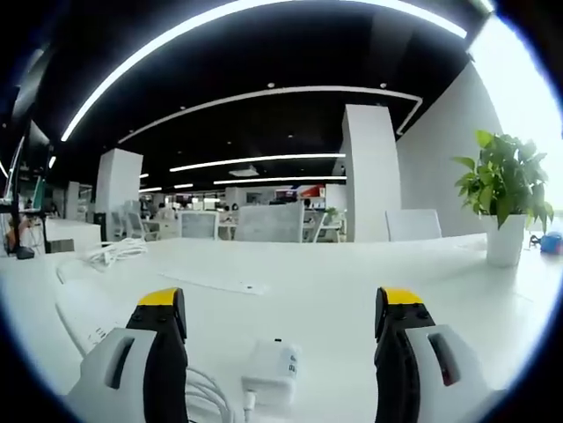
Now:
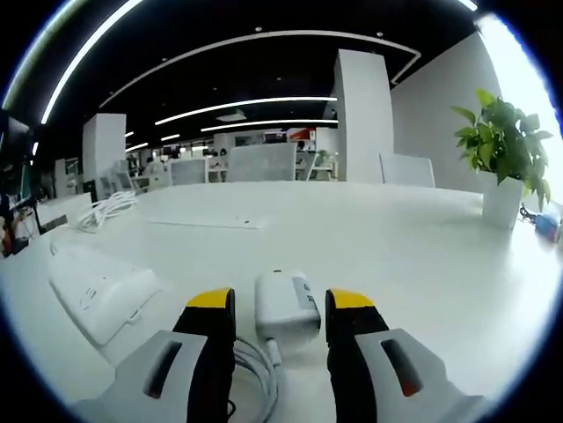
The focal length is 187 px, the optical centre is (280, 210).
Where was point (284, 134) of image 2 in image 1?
[294, 192]
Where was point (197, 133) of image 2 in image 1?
[210, 185]
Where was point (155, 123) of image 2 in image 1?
[170, 170]
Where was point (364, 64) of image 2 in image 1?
[370, 118]
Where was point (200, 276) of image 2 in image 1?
[200, 335]
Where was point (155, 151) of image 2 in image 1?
[168, 197]
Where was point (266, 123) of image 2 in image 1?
[278, 180]
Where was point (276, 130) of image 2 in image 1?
[287, 188]
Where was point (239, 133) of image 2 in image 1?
[251, 189]
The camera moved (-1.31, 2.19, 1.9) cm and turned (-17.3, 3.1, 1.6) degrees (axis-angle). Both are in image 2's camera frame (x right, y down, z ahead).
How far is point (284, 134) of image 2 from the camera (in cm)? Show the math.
In image 1: (294, 192)
Lens distortion: small
Without the rotation = (294, 192) rotated by (17.3, -3.1, -1.6) degrees = (283, 131)
Parallax in y = 131 - 134 = -3 px, too small to triangulate
Estimated depth ≈ 421.1 cm
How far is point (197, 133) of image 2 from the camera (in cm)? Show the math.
In image 1: (210, 185)
Lens distortion: too large to triangulate
Estimated depth ≈ 426.2 cm
